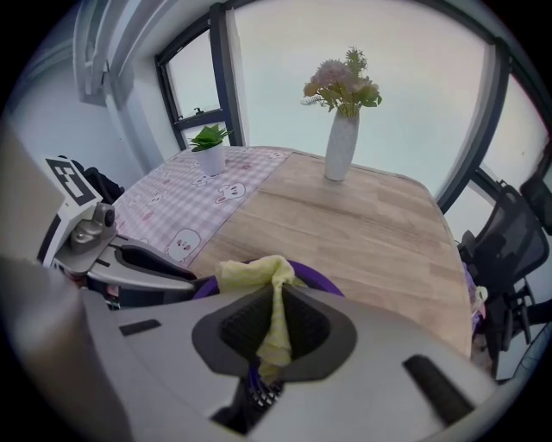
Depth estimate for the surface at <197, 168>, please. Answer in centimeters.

47.4 cm.

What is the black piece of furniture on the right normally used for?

It is a chair, used for sitting on.

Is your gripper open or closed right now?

Your gripper is closed on a pale yellow cloth.

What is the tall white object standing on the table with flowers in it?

A vase

